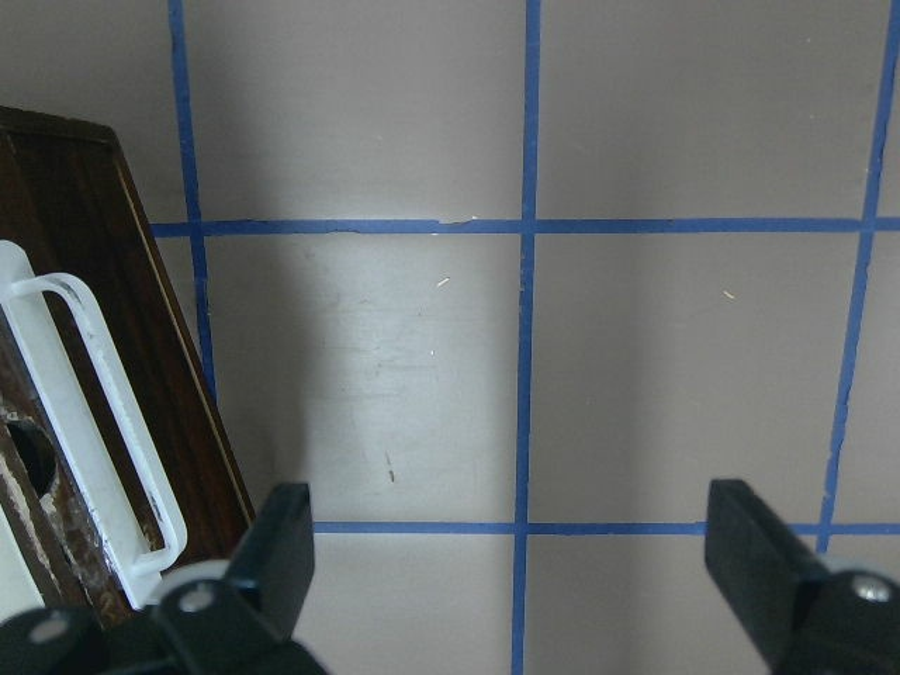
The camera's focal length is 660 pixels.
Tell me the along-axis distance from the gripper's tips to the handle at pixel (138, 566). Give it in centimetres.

16.3

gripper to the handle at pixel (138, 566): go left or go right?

left

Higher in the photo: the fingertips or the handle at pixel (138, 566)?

the fingertips

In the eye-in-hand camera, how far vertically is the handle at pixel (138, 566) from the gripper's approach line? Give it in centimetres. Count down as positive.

12.0

